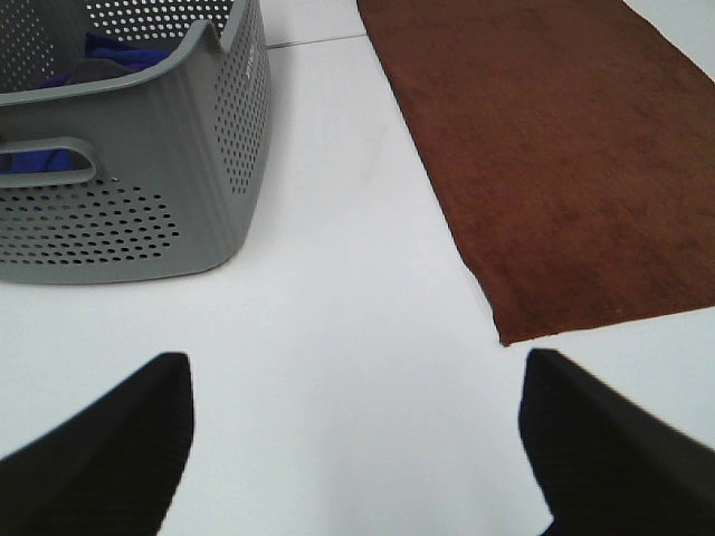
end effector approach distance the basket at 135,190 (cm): 26.9
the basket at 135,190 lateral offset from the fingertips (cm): 14.7 to the left
